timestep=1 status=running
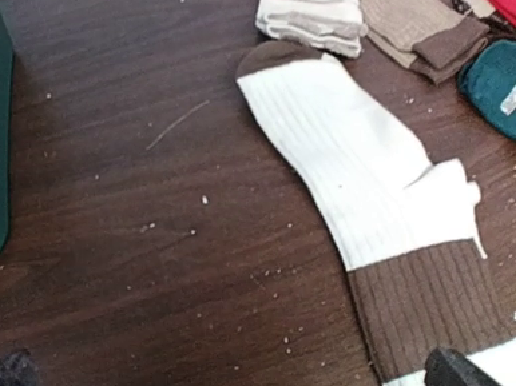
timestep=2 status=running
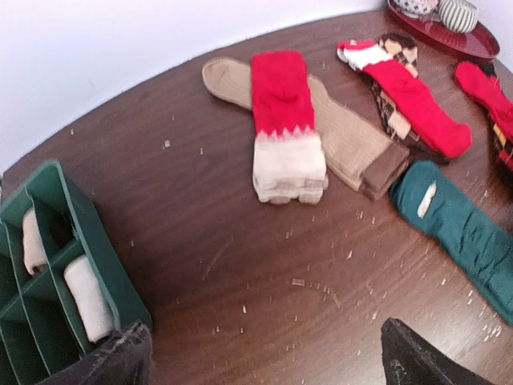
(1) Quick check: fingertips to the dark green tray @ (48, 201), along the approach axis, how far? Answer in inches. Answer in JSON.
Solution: {"value_in": 7.2}
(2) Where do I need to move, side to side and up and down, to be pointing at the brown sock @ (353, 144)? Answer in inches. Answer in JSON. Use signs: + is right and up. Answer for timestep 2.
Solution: {"right_in": 4.1, "up_in": 0.7}
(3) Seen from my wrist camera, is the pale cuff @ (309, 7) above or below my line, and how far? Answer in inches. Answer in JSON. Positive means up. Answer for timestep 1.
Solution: {"up_in": 1.9}
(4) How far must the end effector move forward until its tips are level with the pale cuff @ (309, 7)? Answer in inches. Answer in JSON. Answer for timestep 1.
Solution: {"value_in": 11.4}
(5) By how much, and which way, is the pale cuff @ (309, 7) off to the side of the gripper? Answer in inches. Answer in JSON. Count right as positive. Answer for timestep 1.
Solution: {"right_in": 2.3}
